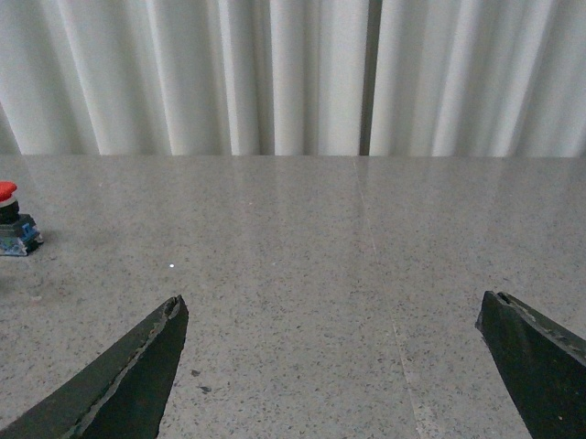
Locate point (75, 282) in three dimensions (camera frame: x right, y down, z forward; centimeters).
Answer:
(-21.7, 5.8, 36.1)

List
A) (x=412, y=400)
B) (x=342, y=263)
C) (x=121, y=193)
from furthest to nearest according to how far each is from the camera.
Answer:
(x=121, y=193) → (x=342, y=263) → (x=412, y=400)

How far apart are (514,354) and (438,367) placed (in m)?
0.21

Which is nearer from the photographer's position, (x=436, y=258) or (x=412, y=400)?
(x=412, y=400)

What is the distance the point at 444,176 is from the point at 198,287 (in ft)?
1.44

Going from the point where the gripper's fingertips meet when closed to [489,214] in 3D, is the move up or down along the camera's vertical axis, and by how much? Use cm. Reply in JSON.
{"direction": "up", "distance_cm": 3.5}

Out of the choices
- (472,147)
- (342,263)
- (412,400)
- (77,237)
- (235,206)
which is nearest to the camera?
(412,400)

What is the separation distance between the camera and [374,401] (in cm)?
24.9

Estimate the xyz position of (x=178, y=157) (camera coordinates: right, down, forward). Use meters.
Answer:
(-0.212, -0.122, 0.670)

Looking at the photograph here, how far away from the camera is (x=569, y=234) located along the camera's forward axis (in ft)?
1.43

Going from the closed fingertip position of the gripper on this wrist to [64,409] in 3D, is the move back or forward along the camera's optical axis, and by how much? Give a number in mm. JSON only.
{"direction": "back", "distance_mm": 39}

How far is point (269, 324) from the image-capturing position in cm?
31.1

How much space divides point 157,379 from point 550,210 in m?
0.56

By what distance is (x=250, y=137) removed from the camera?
69.6cm

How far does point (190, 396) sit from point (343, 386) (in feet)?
0.35

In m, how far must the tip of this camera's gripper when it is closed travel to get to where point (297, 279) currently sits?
0.27

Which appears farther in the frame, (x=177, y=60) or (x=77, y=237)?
(x=177, y=60)

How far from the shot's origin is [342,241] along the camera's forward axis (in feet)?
1.39

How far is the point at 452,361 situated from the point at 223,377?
0.570ft

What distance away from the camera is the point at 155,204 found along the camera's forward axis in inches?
19.98

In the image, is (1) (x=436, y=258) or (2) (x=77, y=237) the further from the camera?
(2) (x=77, y=237)

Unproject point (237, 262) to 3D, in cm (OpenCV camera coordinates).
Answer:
(-5.9, 4.2, 38.9)

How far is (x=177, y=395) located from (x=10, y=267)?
0.864ft

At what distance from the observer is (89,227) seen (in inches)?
17.82

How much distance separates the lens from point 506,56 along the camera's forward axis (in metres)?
0.61

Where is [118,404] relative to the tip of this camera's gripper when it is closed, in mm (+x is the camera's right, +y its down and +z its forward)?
(-41, 12, -32)

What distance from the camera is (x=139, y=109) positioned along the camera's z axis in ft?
2.27
